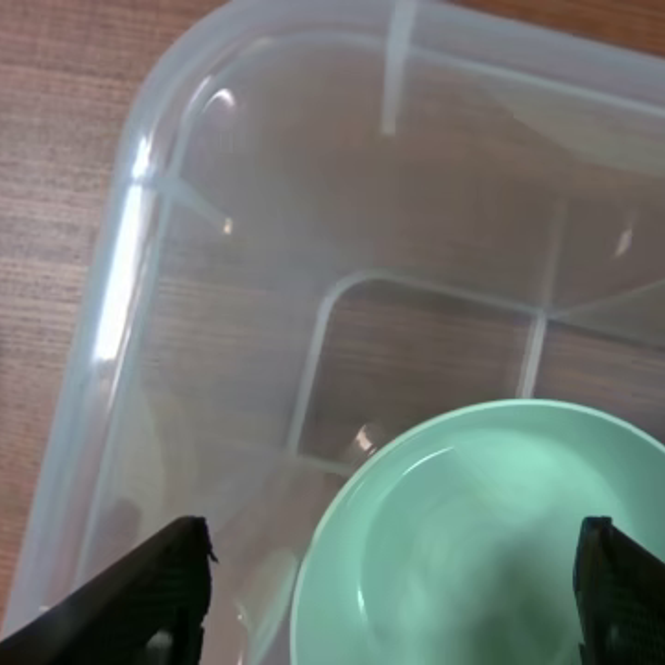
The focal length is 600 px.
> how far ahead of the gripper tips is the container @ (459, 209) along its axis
I'd say 6.4 cm.
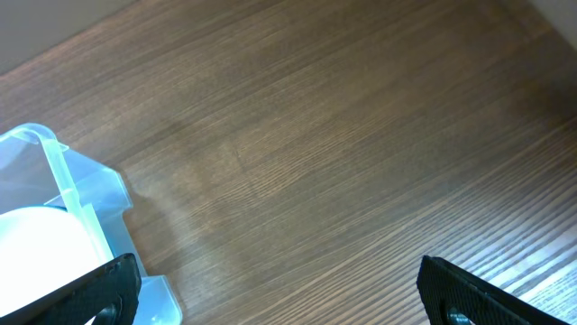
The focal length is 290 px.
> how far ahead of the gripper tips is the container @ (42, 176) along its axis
I'd say 23.9 cm.
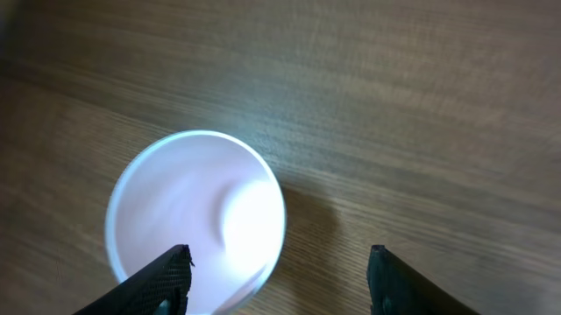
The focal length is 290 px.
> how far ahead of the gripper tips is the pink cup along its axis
I'd say 8.0 cm.
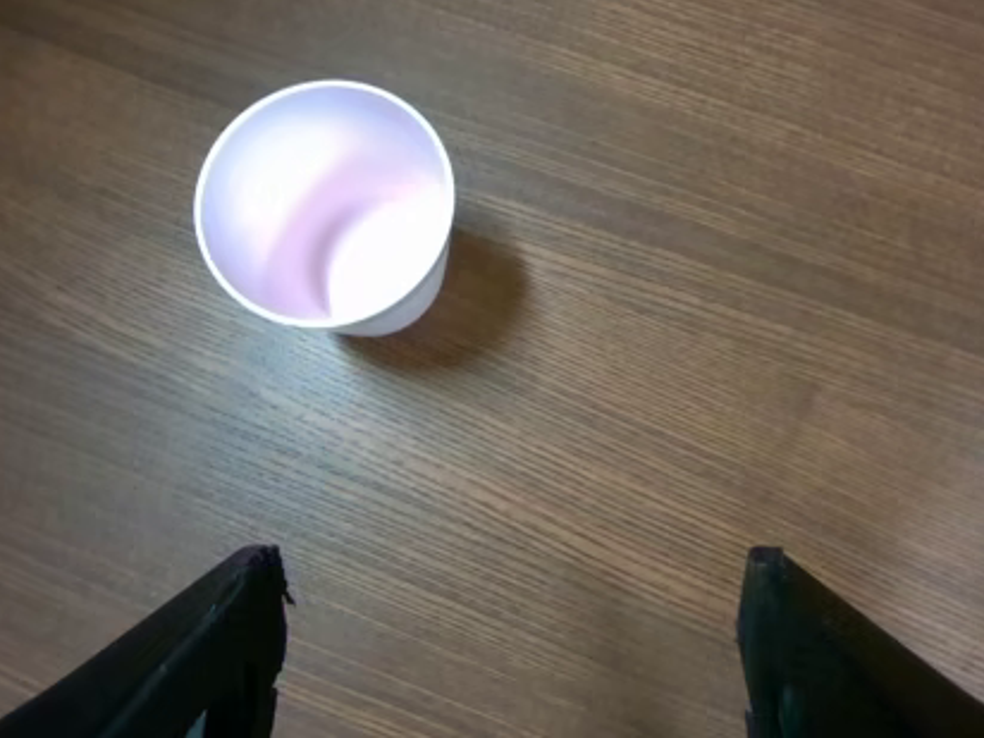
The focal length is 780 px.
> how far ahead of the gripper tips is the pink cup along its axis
I'd say 21.7 cm.
